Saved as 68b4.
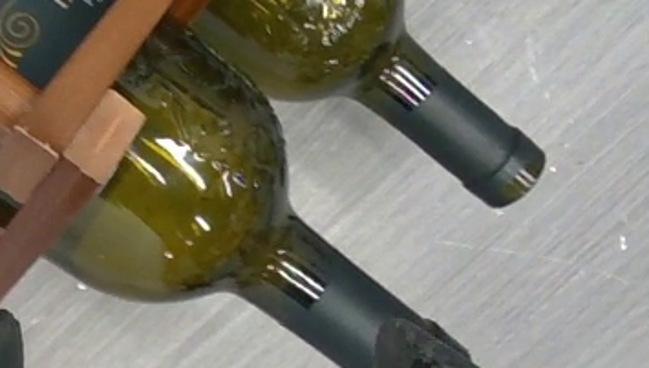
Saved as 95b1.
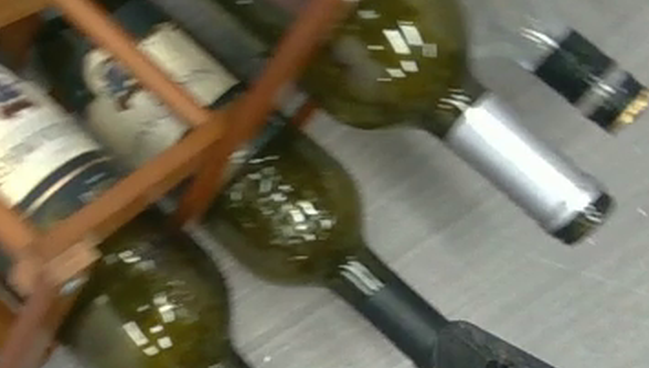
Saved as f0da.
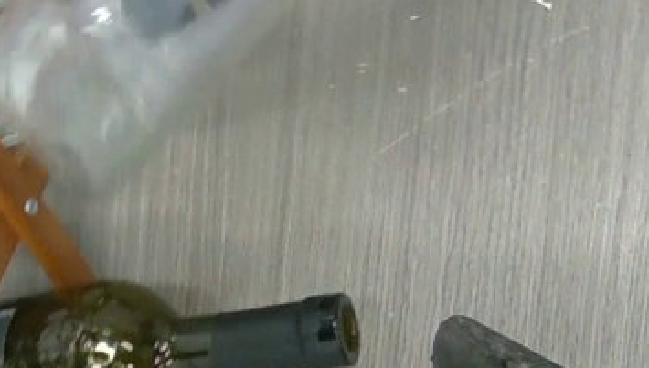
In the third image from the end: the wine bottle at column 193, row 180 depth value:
19.3 cm
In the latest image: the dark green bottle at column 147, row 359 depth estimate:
31.7 cm
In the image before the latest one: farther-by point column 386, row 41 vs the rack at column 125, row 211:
4.4 cm
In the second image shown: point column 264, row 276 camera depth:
40.0 cm
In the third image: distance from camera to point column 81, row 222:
44.6 cm
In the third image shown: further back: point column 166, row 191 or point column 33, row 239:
point column 166, row 191
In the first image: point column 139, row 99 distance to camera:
18.8 cm
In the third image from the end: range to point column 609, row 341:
44.3 cm
